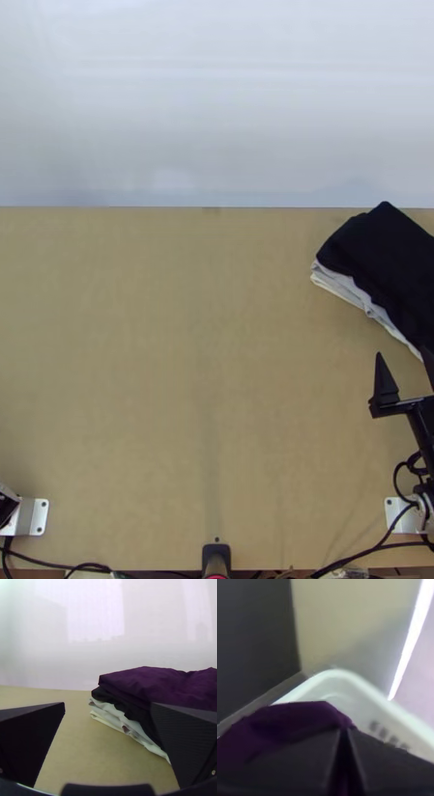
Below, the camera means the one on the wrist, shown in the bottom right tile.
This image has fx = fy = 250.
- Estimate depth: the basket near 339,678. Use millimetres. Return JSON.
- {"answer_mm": 412}
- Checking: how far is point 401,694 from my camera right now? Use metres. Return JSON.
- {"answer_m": 0.76}
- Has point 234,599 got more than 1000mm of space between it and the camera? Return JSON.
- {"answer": false}
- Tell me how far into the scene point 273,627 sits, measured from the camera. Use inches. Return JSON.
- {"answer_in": 41}
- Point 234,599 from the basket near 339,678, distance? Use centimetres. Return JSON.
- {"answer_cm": 60}
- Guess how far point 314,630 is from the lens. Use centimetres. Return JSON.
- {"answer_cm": 100}
